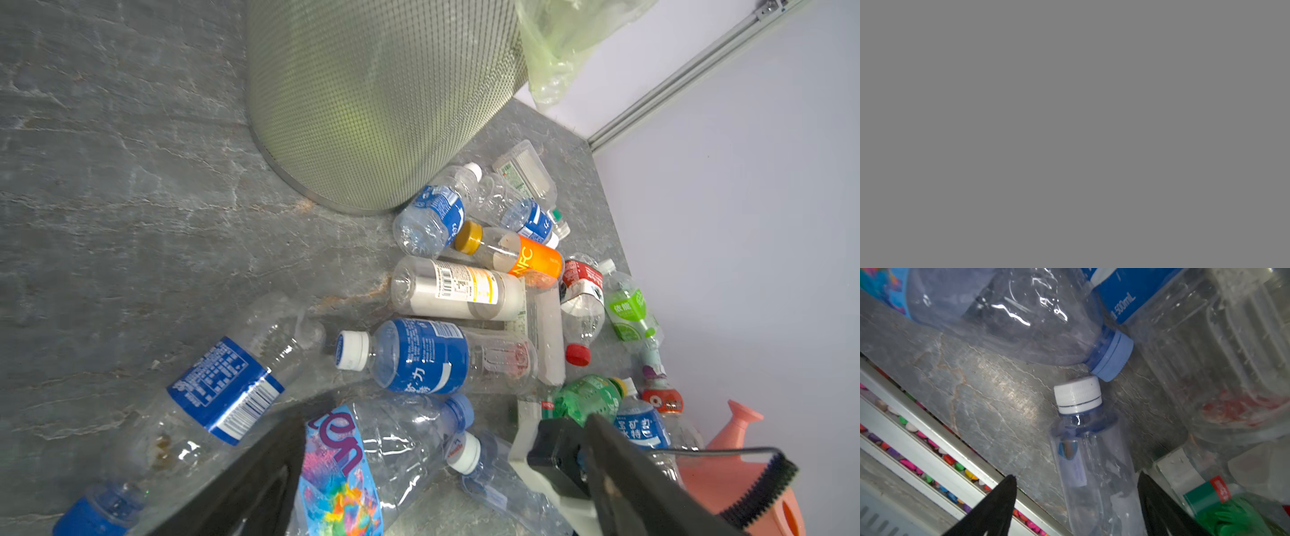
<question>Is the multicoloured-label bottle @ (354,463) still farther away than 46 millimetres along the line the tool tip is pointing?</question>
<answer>yes</answer>
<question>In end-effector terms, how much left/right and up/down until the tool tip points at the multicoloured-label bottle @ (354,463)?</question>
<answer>left 57 millimetres, down 134 millimetres</answer>
